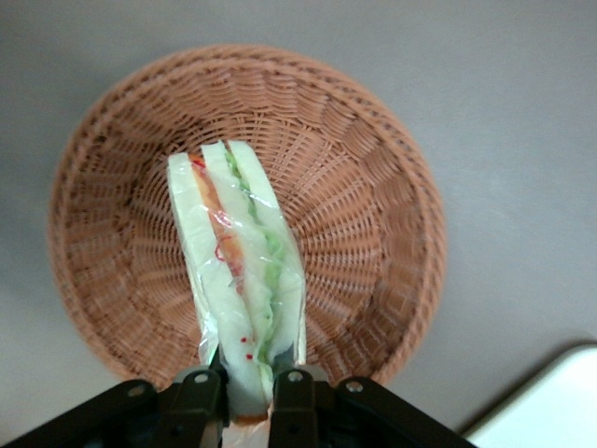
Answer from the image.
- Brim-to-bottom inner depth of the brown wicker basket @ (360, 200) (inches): 1.7
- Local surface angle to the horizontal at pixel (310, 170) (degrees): 6
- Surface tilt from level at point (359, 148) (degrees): 62
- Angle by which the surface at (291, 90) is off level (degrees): 55
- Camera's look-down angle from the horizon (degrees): 75
